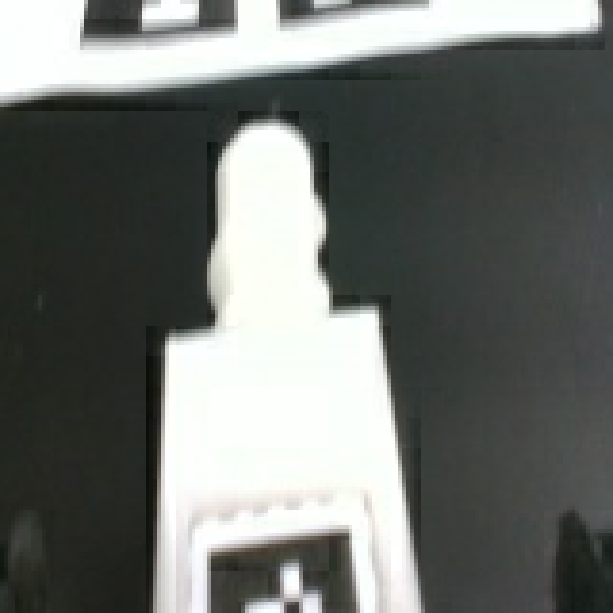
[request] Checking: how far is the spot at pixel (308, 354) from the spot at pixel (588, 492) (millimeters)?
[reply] Around 67 millimeters.
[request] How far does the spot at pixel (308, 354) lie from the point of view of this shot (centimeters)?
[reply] Around 9.6 centimeters.
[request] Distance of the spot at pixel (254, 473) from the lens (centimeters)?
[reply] 8.8 centimeters, roughly.
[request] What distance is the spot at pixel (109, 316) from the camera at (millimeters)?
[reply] Close to 146 millimeters.
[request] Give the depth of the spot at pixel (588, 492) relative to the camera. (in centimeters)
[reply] Depth: 12.8 centimeters.
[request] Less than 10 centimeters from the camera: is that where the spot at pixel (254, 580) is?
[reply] Yes
